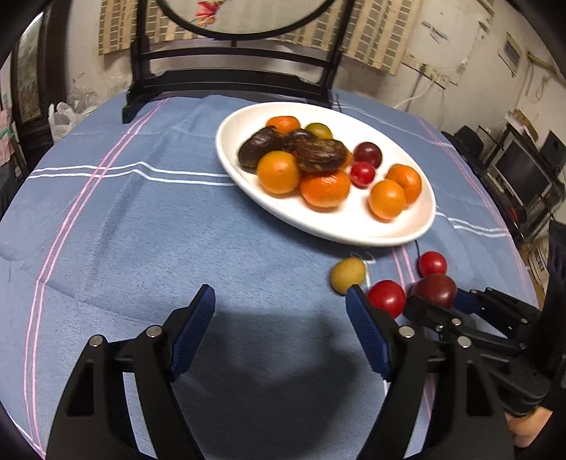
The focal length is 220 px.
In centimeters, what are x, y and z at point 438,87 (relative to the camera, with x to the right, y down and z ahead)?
(88.7, -81.6, 76.4)

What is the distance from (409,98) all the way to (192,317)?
4.283ft

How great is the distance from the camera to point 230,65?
0.78 m

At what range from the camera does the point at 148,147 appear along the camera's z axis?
0.700 feet

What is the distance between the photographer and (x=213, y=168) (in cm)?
21.0

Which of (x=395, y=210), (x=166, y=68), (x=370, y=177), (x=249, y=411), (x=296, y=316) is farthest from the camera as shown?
(x=166, y=68)

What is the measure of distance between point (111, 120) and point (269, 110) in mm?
272

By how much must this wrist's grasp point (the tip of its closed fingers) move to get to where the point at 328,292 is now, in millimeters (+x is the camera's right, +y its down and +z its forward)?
(36, 9, 22)

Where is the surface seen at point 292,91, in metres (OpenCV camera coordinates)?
(0.021, -0.250, 0.327)

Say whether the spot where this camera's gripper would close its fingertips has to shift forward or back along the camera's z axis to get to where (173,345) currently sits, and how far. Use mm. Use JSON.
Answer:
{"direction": "back", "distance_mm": 65}

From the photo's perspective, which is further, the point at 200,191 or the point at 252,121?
the point at 252,121

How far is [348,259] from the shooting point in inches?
5.90

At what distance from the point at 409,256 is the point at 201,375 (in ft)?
0.67

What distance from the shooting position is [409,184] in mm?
191

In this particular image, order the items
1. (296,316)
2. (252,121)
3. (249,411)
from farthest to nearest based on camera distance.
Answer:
(252,121)
(296,316)
(249,411)

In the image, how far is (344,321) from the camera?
0.14 metres

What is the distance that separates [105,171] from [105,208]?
0.206ft

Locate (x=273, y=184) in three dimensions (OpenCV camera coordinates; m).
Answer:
(-0.005, -0.039, 0.175)

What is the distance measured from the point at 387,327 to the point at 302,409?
79 millimetres

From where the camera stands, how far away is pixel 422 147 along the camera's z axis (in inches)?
15.47

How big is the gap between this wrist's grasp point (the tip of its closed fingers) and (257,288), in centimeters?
2.1

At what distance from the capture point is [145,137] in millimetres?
226

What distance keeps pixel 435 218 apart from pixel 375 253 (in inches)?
5.11

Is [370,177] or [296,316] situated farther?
[370,177]

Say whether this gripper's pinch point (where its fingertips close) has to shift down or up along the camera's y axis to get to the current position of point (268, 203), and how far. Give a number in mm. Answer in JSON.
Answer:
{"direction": "up", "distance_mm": 55}

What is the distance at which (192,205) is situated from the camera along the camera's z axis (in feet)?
0.58

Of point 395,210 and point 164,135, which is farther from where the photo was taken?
point 164,135
